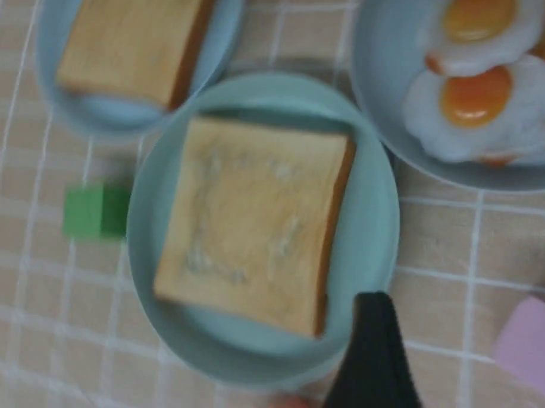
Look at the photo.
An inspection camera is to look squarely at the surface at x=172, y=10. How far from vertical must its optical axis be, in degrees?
~5°
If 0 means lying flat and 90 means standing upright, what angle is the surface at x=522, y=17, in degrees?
~14°
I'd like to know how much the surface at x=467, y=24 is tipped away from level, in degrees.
~18°
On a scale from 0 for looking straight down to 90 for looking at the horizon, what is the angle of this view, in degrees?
~28°
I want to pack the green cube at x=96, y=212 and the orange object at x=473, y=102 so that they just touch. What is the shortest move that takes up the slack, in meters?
~0.21 m
